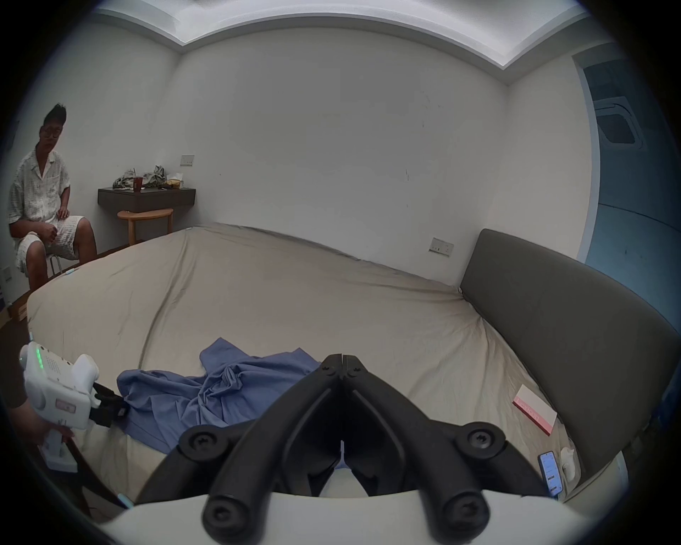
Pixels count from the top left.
How much greater is the camera distance to the surface at 348,210 than to the surface at 241,351?
A: 43.0 cm
B: 89.3 cm
B
am i right that the surface at 243,129 is further from camera than the surface at 421,313
A: No
B: Yes
B
Along the viewing direction, how far away is the surface at 340,248?
A: 302.9 cm
B: 141.3 cm
B
